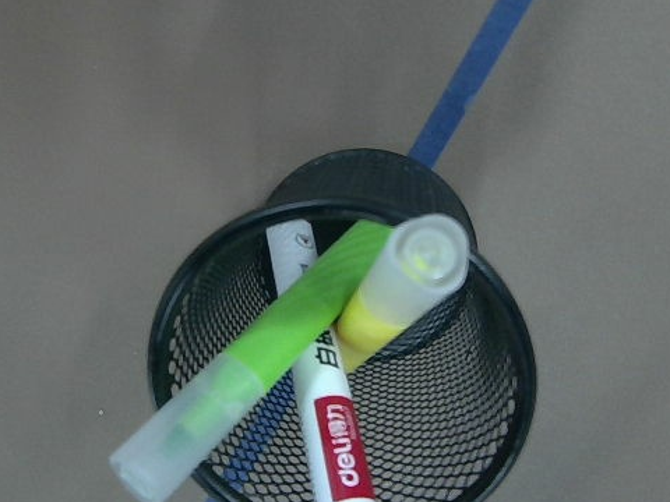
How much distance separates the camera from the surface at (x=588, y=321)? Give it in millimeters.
239 mm.
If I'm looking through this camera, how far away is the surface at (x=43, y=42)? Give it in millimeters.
231 mm.
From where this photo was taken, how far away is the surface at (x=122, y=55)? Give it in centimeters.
22.9 cm.
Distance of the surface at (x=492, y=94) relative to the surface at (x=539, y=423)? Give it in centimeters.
12.8 cm.
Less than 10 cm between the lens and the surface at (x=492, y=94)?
Nope.
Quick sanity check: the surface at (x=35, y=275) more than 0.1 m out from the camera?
Yep.
